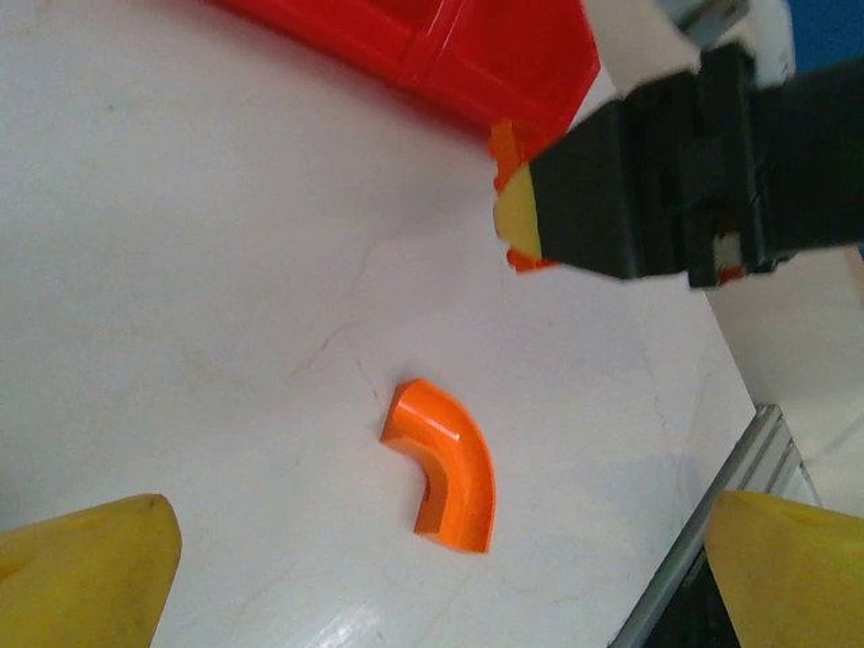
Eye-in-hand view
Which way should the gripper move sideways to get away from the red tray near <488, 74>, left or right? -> left
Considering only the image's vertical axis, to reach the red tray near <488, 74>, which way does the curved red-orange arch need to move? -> up
